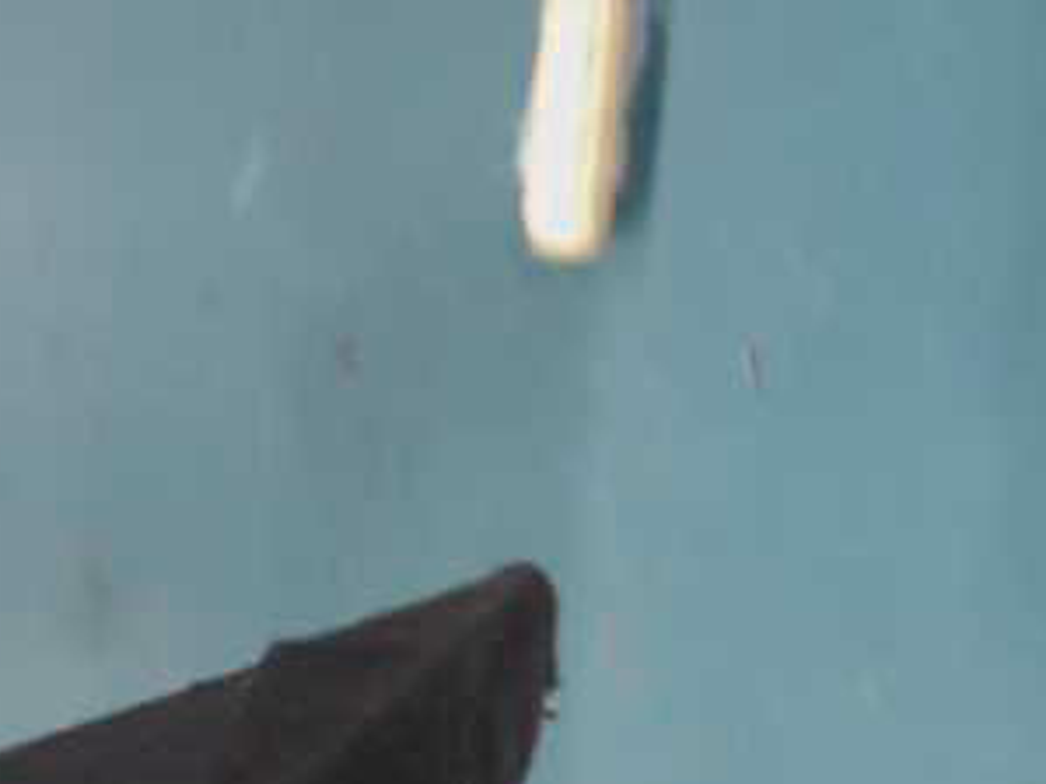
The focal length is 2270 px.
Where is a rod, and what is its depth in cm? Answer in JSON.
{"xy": [578, 113], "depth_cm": 22.1}
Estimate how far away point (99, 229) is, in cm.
22.6
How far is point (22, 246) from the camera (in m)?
0.23
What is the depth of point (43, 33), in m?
0.22
